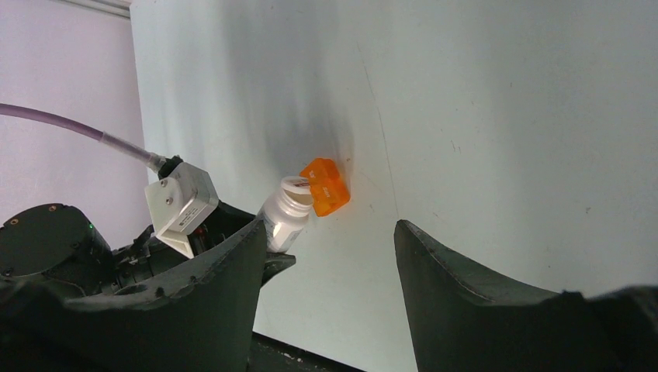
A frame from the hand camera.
If the hand keeps moving straight where it points, how far until the fingertips are level with the bottle at x=289, y=203 in inches? Answer in JSON.
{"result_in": 4.5}
If the hand keeps moving straight where it points, how far until the fingertips are level with the orange translucent cup in inches? Answer in JSON.
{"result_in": 5.5}
How far apart sideways are the gripper tips and the bottle at x=289, y=203, and in what direction in inches? Answer in JSON. Use signs: + is right.
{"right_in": -1.6}
